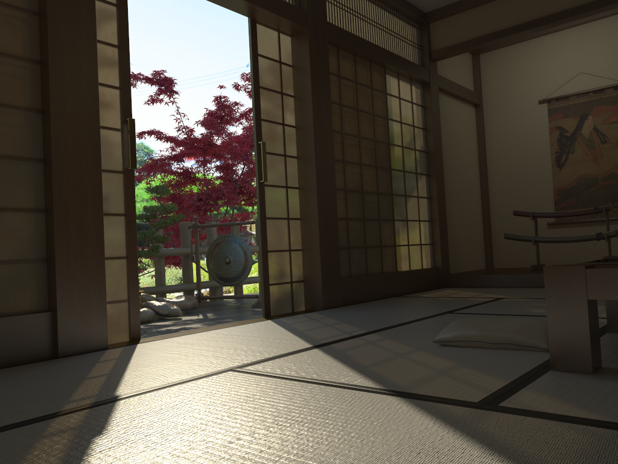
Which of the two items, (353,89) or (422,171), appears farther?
(422,171)

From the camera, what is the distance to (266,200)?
4.05m

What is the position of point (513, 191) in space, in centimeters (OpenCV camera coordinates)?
(254, -50, 665)

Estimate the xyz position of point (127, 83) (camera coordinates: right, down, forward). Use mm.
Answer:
(-1086, -888, 3194)

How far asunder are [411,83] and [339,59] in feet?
4.21

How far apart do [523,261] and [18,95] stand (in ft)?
18.9

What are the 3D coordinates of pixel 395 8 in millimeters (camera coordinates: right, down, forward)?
(884, -2283, 5465)

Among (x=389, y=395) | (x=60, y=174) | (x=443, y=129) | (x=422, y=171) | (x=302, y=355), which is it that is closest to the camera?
(x=389, y=395)

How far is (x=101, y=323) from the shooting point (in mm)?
2769

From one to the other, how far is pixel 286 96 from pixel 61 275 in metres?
2.35

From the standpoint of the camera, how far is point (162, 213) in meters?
5.50

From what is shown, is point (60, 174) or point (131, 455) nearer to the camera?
point (131, 455)

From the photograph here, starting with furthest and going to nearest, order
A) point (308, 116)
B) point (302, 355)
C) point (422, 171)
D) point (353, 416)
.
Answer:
point (422, 171), point (308, 116), point (302, 355), point (353, 416)

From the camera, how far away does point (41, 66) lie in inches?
107

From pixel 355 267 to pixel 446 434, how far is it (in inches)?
135

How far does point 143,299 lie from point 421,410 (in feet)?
14.8

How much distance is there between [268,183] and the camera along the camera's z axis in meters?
4.08

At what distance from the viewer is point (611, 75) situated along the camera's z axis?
19.5 feet

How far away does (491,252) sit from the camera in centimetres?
679

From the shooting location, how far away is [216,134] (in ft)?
25.7

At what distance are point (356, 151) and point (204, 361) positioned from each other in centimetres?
295

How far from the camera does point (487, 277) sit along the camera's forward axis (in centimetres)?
542
